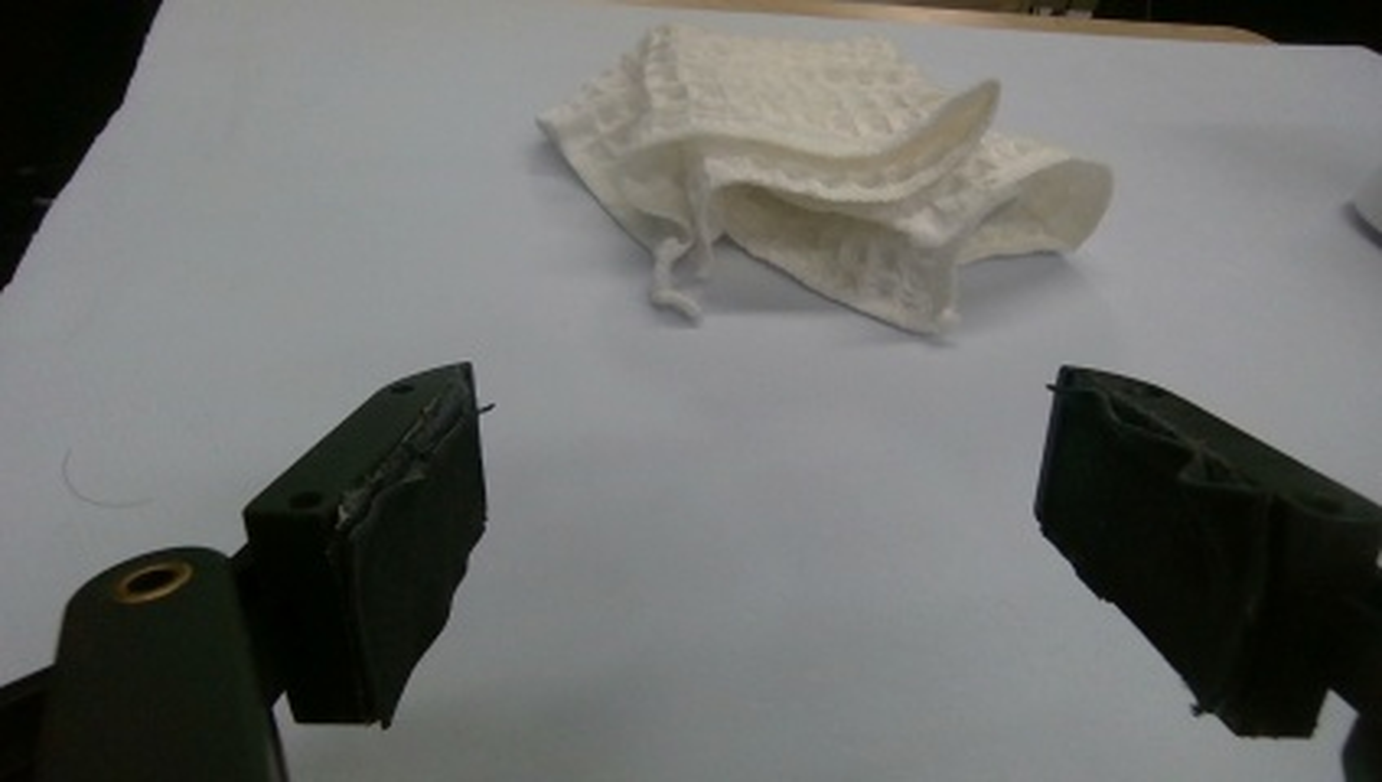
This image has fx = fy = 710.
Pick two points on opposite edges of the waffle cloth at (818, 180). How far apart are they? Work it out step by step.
Physical span ≈ 17.9 cm
Edges: (572, 164), (1105, 200)
Span in pixels = √((1105 - 572)² + (200 - 164)²) = 534 px
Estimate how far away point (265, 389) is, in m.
0.16
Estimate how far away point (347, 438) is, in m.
0.08
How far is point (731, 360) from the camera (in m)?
0.19
